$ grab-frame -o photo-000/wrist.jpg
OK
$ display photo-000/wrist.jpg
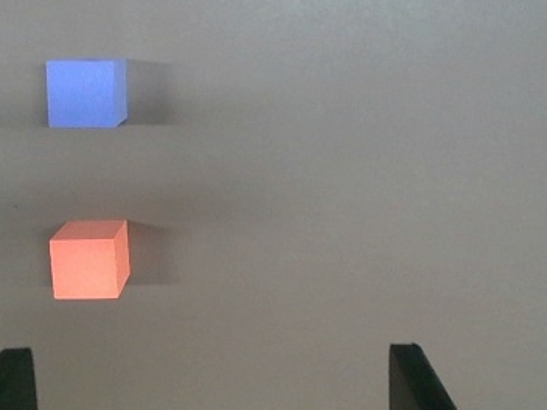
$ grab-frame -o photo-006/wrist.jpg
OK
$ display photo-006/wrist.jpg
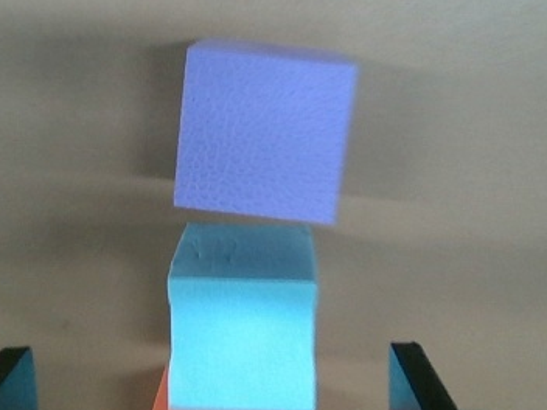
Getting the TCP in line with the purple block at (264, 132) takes 1 inch to the right and 2 inches up.
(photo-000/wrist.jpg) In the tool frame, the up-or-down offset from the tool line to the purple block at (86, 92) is 2 inches up.
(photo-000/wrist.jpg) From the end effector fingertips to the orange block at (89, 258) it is 17 inches.
